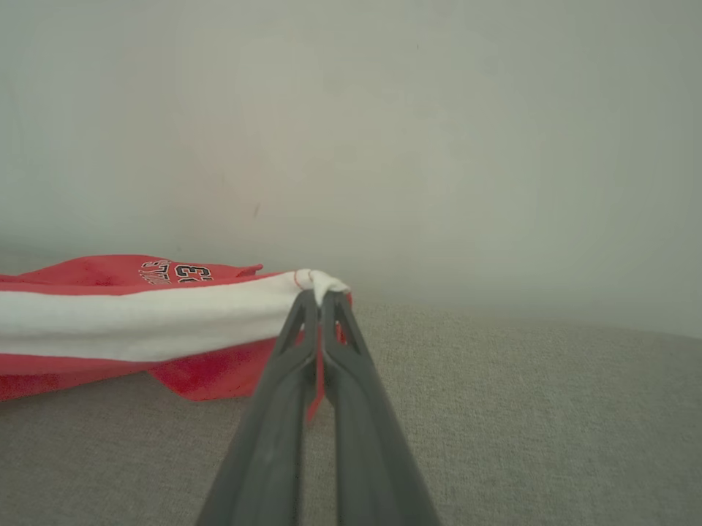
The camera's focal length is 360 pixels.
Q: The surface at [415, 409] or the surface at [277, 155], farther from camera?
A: The surface at [277, 155].
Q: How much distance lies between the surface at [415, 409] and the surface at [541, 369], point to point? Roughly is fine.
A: Close to 93 millimetres.
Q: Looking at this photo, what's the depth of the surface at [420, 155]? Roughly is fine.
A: It's 356 millimetres away.
